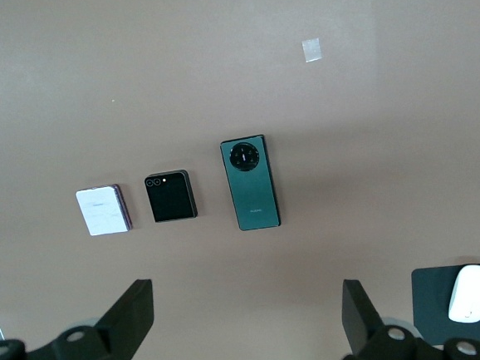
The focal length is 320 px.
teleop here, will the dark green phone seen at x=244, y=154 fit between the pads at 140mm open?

yes

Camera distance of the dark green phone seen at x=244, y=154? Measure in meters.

Somewhere near 0.508m.

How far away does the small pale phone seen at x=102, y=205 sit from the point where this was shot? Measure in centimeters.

Looks like 54.7cm.

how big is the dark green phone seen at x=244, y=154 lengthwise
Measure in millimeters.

Around 157mm, longest side.

